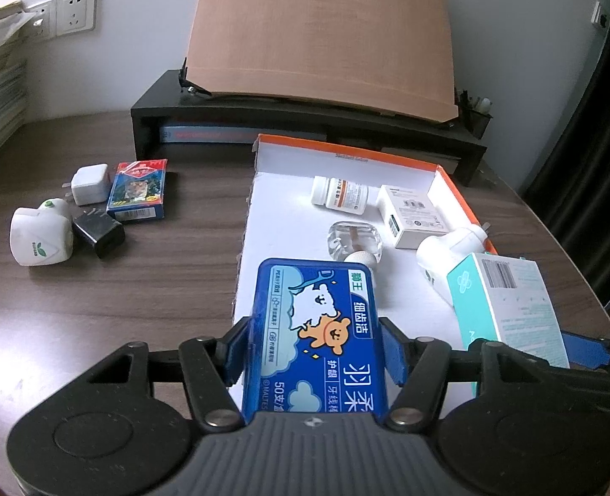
Checking: how far is the orange tray seen at (x=408, y=282) from my camera right now? Measure in centimetres.

about 26.9cm

Where along the depth axis is the white charger seen at (x=91, y=183), counting from the camera? Measure in centimetres.

about 26.2cm

Which of these is closer to the viewer: the white carton seen at (x=414, y=216) or the white plug-in seen at (x=448, y=255)?

the white plug-in

does the camera sit more than 20cm from the white pill bottle seen at (x=339, y=193)

yes

Estimate the distance from the camera to the black charger seen at (x=99, y=230). Measure in centimetres.

about 22.9cm

